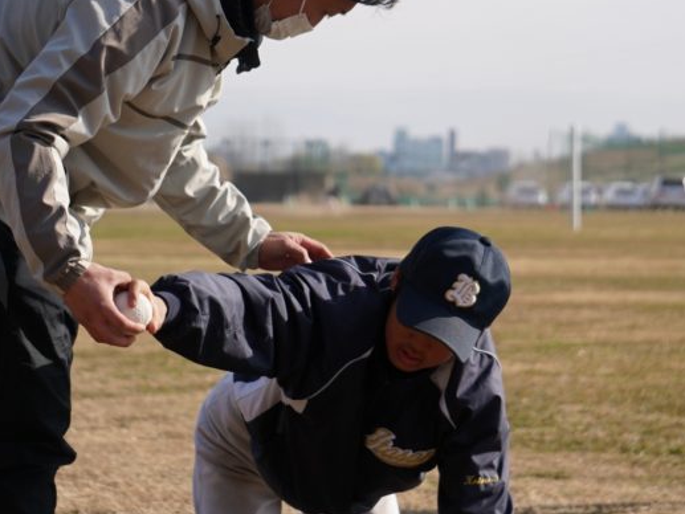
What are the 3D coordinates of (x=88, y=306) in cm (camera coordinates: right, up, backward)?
(-47, -9, -305)

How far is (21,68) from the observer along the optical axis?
3529 mm

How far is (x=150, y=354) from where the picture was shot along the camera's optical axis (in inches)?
468

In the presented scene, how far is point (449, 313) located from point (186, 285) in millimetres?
566

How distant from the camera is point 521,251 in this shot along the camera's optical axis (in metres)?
29.7

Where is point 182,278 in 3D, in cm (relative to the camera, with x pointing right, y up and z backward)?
(-31, -4, -319)

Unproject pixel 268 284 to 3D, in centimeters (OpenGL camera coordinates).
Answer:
(-16, -6, -343)

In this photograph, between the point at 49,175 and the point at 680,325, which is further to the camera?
the point at 680,325

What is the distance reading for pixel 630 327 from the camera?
13938 millimetres

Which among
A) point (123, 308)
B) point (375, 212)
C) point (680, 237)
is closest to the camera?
point (123, 308)

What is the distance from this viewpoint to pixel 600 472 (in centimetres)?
695

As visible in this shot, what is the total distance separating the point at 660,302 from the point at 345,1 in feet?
45.1

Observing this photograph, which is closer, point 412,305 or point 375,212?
point 412,305

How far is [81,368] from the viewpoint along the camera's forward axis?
430 inches

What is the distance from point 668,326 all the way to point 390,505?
395 inches

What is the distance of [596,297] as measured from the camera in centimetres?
1777

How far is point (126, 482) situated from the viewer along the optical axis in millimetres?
6686

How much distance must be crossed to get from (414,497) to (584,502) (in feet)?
2.27

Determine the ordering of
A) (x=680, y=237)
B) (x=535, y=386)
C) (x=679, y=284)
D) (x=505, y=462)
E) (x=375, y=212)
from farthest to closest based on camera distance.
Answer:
(x=375, y=212), (x=680, y=237), (x=679, y=284), (x=535, y=386), (x=505, y=462)

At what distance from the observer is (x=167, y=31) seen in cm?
340

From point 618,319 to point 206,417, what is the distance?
10898mm

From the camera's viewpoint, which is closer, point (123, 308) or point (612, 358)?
point (123, 308)

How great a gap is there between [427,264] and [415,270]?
0.04 metres
